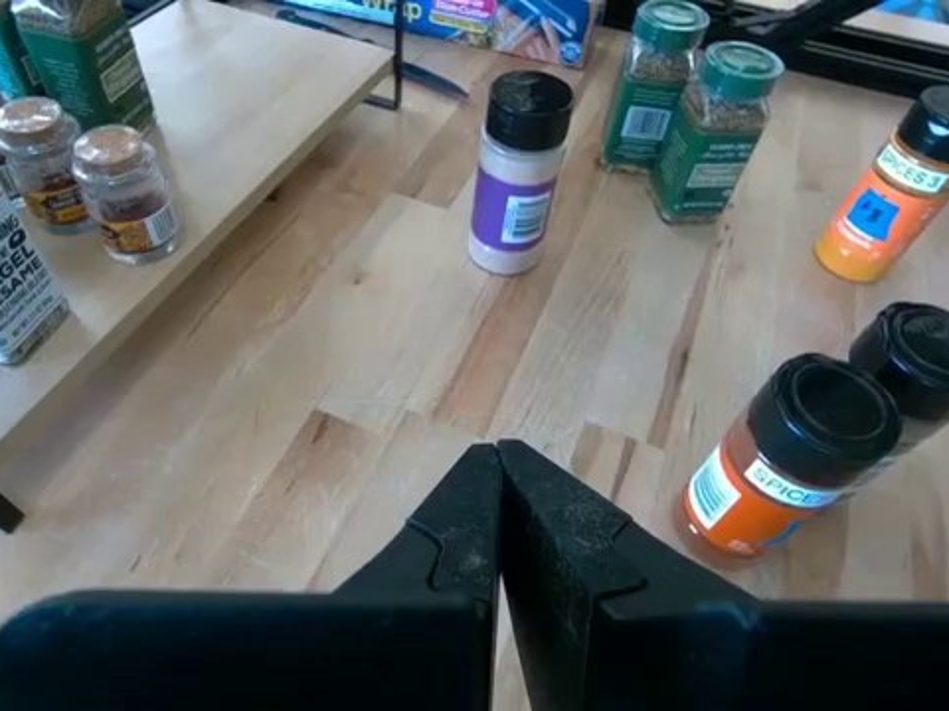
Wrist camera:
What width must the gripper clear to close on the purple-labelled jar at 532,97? roughly 1.7 inches
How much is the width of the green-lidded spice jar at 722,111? roughly 2.1 inches
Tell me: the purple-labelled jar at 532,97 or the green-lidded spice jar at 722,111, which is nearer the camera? the purple-labelled jar
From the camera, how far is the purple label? roughly 14.3 inches
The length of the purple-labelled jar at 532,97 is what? roughly 4.6 inches
